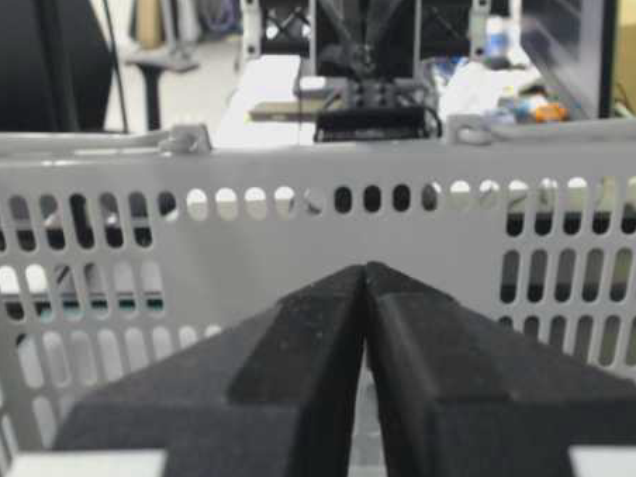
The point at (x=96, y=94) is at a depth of 150.1 cm.
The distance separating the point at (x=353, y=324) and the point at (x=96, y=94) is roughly 143.6 cm.
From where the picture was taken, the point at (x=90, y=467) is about 7.9 cm away.
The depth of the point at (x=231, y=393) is 9.0 cm.
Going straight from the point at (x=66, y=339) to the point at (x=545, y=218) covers 23.6 cm.
